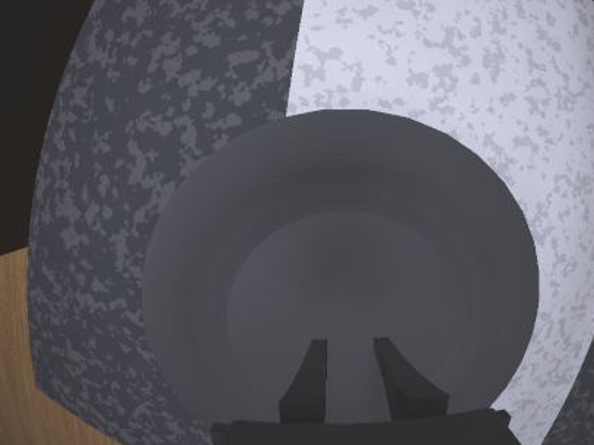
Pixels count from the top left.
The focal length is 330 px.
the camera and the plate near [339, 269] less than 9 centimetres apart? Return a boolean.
false
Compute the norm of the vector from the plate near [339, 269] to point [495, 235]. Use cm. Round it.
approx. 9 centimetres
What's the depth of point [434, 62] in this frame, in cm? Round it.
approx. 16 centimetres
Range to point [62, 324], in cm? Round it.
approx. 22 centimetres
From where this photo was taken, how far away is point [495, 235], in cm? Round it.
approx. 16 centimetres
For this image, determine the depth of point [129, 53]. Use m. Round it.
approx. 0.17 metres
